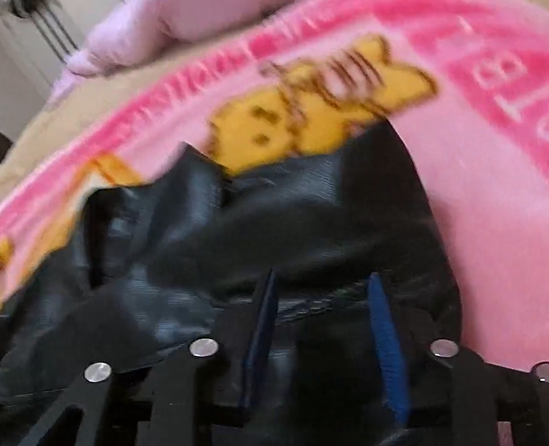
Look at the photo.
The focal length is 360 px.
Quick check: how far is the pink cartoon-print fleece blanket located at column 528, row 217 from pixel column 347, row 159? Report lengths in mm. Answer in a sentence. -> As the crow flies, the pink cartoon-print fleece blanket located at column 528, row 217 to pixel column 347, row 159 is 95 mm.
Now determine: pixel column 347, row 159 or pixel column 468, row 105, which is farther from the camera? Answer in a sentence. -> Of the two, pixel column 347, row 159 and pixel column 468, row 105, the farther is pixel column 468, row 105.
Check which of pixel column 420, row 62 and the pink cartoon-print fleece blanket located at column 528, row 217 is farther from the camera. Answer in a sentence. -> Depth comparison of pixel column 420, row 62 and the pink cartoon-print fleece blanket located at column 528, row 217: the farther is pixel column 420, row 62.
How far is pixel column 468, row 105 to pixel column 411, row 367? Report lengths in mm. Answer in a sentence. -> A string stretched from pixel column 468, row 105 to pixel column 411, row 367 would measure 196 mm.
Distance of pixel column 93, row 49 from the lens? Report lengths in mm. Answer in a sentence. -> Pixel column 93, row 49 lies at roughly 901 mm from the camera.
